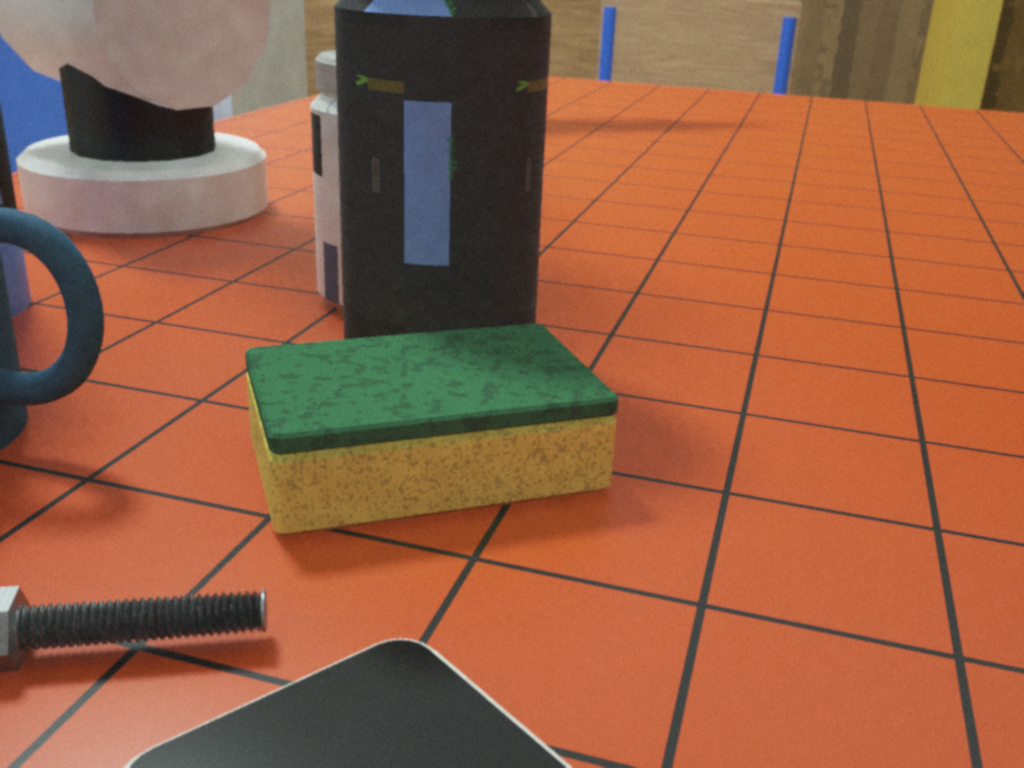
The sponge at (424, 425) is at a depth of 26.8 centimeters.
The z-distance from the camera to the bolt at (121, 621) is 21.8 centimeters.
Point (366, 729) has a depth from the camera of 19.3 centimeters.
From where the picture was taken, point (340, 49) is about 33.0 centimeters away.
